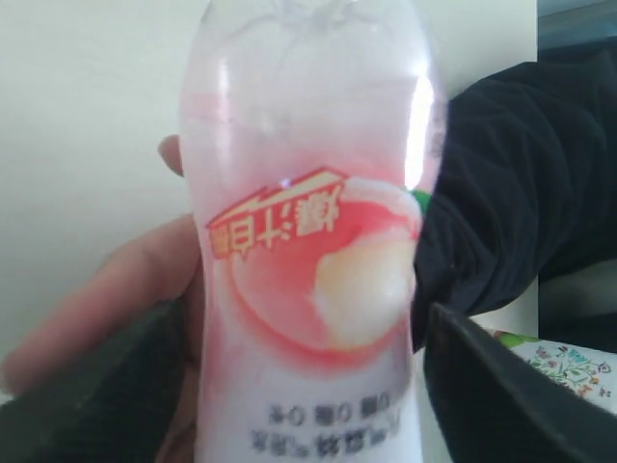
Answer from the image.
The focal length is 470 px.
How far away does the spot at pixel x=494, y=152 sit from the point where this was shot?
343mm
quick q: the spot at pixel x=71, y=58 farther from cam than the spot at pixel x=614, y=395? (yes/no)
No
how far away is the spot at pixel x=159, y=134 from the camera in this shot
235mm
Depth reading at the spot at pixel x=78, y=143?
208mm
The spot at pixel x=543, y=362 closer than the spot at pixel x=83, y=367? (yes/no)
No
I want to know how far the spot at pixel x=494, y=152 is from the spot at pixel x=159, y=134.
233mm
